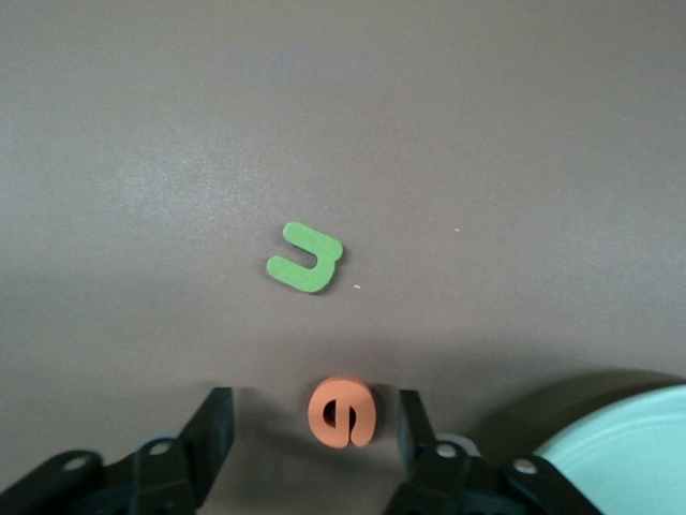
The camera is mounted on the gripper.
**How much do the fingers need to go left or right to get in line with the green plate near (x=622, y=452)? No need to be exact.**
right: 11 centimeters

